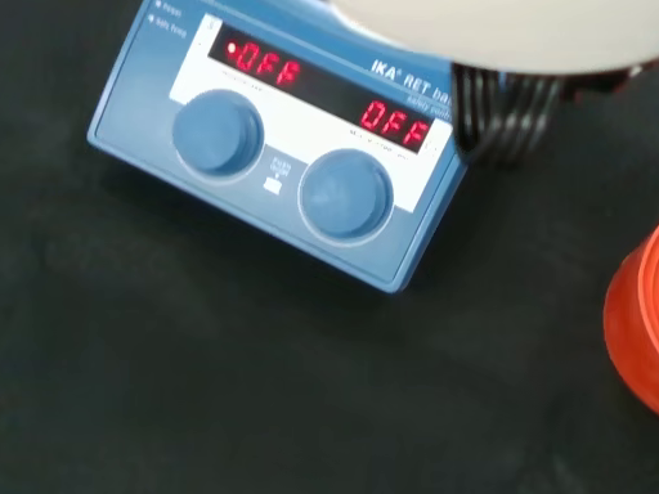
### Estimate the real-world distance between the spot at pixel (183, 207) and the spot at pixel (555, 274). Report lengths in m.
Best guess: 0.177 m.

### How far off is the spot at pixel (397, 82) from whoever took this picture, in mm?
Close to 331 mm.

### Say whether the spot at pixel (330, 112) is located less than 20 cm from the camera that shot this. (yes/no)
no

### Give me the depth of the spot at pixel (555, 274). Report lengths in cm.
The camera is 35.3 cm from the spot at pixel (555, 274).

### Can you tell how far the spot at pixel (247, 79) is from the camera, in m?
It's 0.343 m away.

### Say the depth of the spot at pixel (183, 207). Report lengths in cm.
Roughly 38.1 cm.

